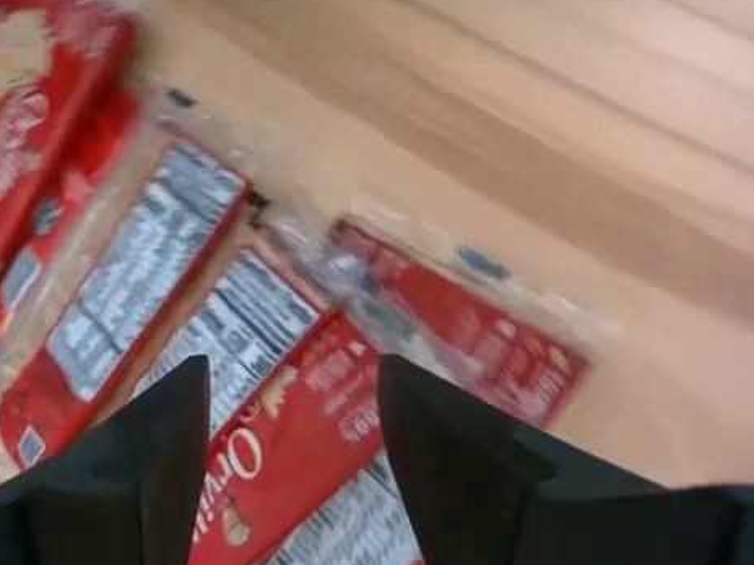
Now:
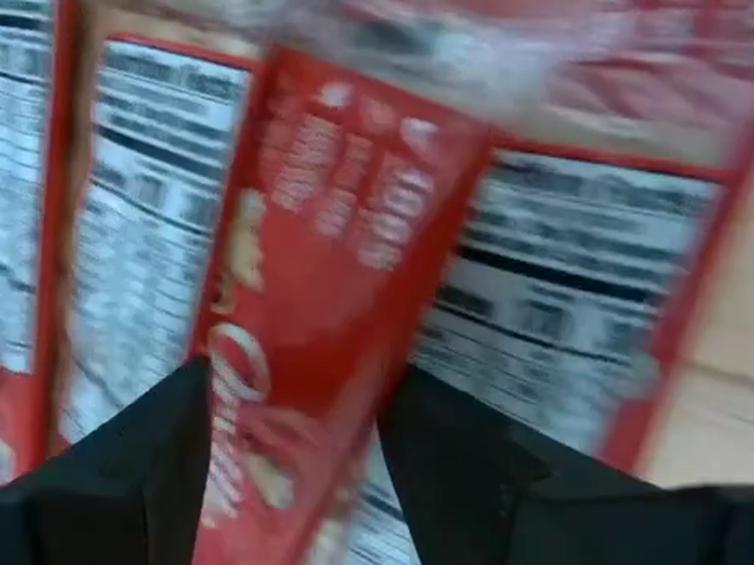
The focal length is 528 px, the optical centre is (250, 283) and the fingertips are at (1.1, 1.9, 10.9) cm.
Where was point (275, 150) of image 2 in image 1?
[315, 355]
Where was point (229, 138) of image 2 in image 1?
[295, 339]
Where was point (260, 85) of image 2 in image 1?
[321, 322]
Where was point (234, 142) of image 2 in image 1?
[297, 342]
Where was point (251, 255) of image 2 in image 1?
[276, 399]
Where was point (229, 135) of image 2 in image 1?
[295, 338]
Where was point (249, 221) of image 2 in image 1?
[283, 382]
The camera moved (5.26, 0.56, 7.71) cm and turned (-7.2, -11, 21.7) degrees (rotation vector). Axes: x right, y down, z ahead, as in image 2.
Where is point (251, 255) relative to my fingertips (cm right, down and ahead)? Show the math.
Same point in image 1: (276, 399)
Lens distortion: small
With the camera's turn undone = (276, 399) rotated by (7.2, 11, -21.7) degrees = (406, 298)
Shift in x = 406 − 251 = 155 px
Pixels from centre = 406 − 250 = 156 px
Depth = (focal length × move right − pixels from centre × move ahead) / shift = (528 × 5.26 − 156 × 7.71) / 155 = (2777.28 − 1202.76) / 155 = 1574.52 / 155 = 10.2 cm
Right of the camera = (x − centre x) × depth / focal length = (251 − 250) × 10.2 / 528 = 0.0 cm
Down from the camera = (y − centre y) × depth / focal length = (255 − 283) × 10.2 / 528 = -0.5 cm
From the fingertips = (right, down, depth) − fingertips = (0.0, -0.5, 10.2) − (1.1, 1.9, 10.9) = (-1.1, -2.4, -0.7) cm
Between the fingers? no
